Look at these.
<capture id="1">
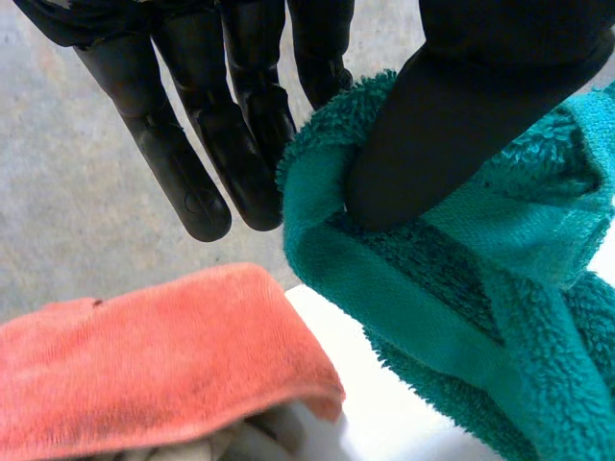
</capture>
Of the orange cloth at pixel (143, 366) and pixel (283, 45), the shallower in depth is the orange cloth at pixel (143, 366).
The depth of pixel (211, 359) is 250 mm.
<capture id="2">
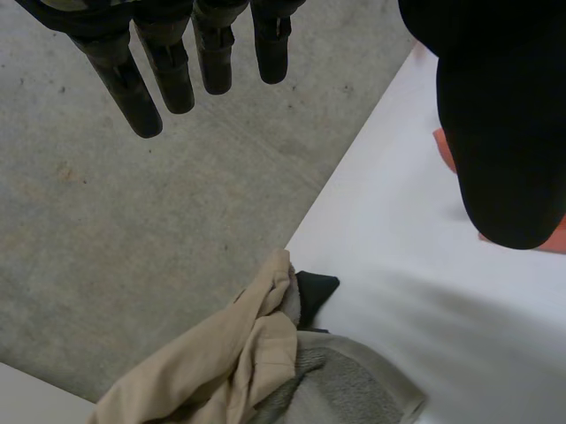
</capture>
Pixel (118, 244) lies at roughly 625 mm from the camera.
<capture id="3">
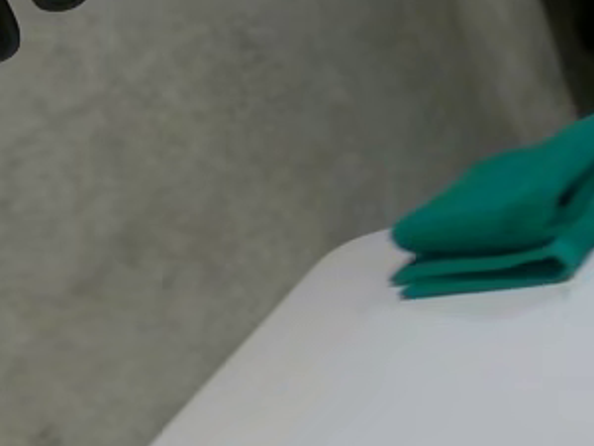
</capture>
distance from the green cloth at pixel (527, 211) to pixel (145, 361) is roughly 392 mm
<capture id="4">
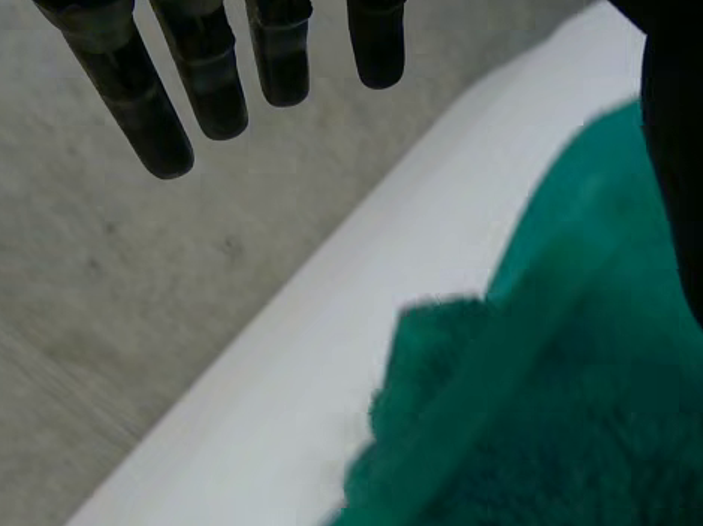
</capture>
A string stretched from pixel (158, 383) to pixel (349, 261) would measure 230 mm.
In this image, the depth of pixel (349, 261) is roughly 550 mm.
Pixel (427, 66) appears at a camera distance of 837 mm.
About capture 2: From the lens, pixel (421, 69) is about 648 mm away.
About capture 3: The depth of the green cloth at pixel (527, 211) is 580 mm.
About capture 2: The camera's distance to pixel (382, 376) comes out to 282 mm.
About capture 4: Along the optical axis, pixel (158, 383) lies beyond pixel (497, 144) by 91 mm.
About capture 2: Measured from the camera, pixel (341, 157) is 744 mm away.
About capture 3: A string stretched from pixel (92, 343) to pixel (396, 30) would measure 729 mm.
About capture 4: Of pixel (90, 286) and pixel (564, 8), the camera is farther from pixel (564, 8).
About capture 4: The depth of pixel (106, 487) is 532 mm.
